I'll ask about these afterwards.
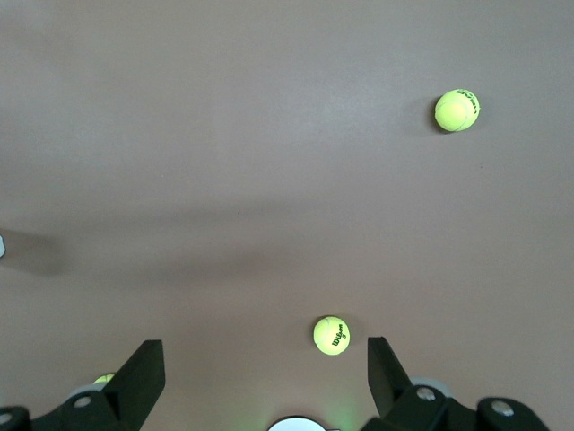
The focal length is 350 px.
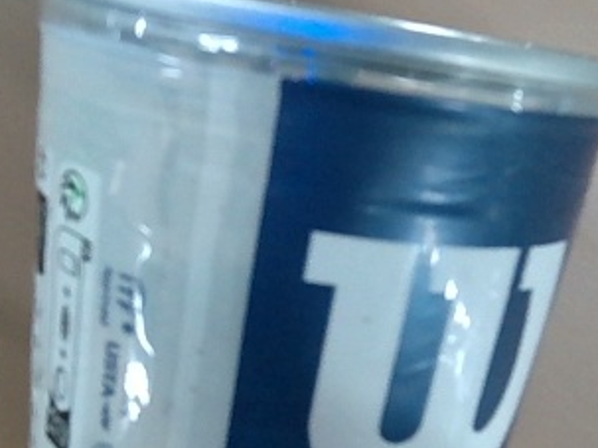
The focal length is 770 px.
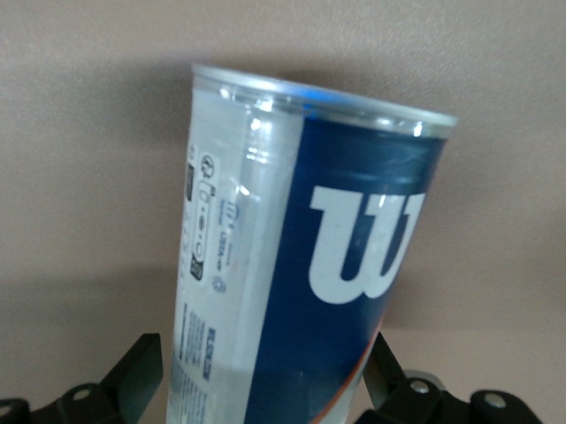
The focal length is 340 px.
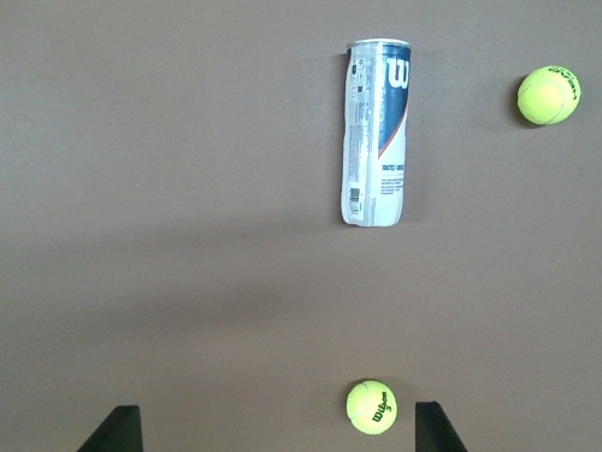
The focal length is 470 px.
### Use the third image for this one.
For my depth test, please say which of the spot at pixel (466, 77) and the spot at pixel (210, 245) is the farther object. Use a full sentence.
Comparing the spot at pixel (466, 77) with the spot at pixel (210, 245), the object at greater depth is the spot at pixel (466, 77).

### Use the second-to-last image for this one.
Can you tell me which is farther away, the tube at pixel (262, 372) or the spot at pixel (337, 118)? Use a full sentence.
Between the spot at pixel (337, 118) and the tube at pixel (262, 372), the one that lies farther from the camera is the tube at pixel (262, 372).

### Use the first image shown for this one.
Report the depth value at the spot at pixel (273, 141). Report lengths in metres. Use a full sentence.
The spot at pixel (273, 141) appears at a camera distance of 0.617 m.

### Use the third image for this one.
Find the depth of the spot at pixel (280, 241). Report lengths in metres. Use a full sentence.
The depth of the spot at pixel (280, 241) is 0.090 m.

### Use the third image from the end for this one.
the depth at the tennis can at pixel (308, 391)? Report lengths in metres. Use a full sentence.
In camera coordinates, the tennis can at pixel (308, 391) has a depth of 0.085 m.

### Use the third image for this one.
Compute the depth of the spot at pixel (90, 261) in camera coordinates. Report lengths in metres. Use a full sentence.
The z-distance from the camera to the spot at pixel (90, 261) is 0.167 m.

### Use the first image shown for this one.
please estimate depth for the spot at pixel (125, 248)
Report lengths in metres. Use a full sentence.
The estimated depth of the spot at pixel (125, 248) from the camera is 0.663 m.

